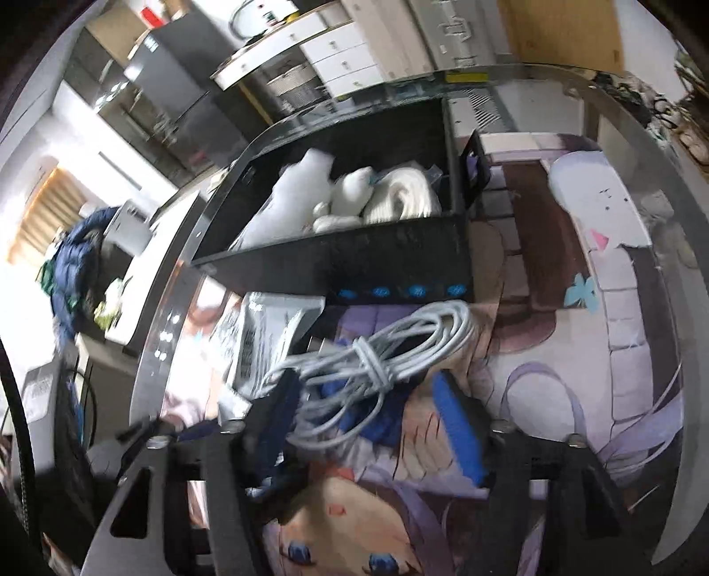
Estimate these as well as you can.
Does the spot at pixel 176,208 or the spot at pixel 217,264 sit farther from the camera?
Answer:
the spot at pixel 176,208
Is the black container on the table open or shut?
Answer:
It is open at the top.
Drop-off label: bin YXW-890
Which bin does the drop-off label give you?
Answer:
The label gives bin YXW-890.
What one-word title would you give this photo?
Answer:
Cables
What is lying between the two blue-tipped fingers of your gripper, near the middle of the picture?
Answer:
It is a bundled coil of white or light grey cable.
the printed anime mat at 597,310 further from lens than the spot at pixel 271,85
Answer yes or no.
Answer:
no
